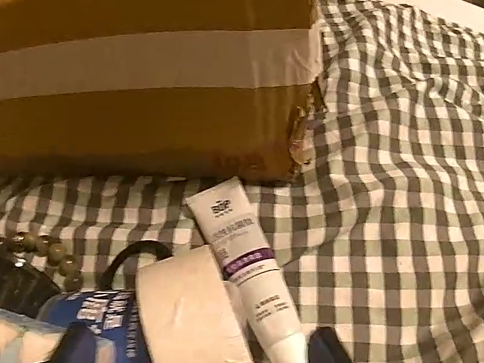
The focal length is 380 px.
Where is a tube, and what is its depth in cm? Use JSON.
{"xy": [252, 274], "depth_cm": 18.5}
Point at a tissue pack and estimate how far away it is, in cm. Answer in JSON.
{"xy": [7, 347], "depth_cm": 12.1}
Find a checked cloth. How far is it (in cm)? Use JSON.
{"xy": [477, 201], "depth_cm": 19.5}
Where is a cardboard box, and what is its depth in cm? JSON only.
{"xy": [105, 66], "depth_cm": 15.7}
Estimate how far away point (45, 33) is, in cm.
14.1
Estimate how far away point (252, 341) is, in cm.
18.1
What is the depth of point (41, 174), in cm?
24.7
